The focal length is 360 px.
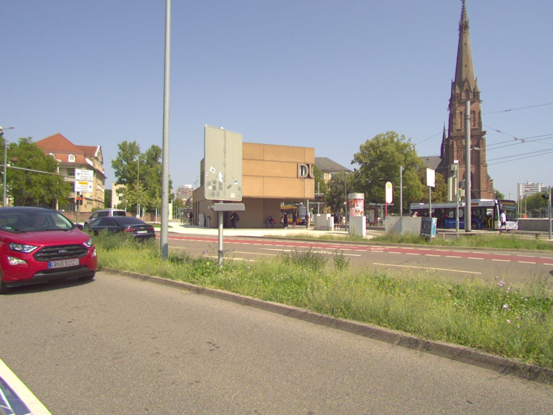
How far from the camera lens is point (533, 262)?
10.8 meters

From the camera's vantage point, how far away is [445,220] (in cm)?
3758

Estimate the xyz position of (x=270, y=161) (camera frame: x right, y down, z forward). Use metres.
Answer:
(-0.53, -4.06, 32.68)

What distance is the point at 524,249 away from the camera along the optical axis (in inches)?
553

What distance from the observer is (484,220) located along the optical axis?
1314 inches

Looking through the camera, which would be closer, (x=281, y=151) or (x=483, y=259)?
(x=483, y=259)

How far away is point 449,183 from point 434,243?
24.2 feet

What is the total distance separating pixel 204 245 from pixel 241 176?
10161 mm

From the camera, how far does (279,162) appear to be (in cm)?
3291

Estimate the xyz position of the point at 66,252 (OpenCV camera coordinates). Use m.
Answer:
(-4.17, 0.87, 7.26)

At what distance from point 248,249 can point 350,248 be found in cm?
446

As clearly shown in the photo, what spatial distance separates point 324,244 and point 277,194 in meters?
15.5

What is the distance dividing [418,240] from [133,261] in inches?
495

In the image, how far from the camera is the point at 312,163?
3394cm

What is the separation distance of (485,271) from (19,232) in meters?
10.8

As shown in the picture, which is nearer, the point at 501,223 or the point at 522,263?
the point at 522,263

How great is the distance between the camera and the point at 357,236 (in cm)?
1939

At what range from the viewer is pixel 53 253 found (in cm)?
712

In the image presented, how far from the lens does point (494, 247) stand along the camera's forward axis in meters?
14.8

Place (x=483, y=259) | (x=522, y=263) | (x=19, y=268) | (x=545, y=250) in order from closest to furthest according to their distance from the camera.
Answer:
(x=19, y=268) → (x=522, y=263) → (x=483, y=259) → (x=545, y=250)

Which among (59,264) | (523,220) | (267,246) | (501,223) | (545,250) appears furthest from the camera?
(523,220)

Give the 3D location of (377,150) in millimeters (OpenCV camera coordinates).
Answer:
(22004, -12043, 78316)

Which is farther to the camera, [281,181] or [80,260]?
[281,181]
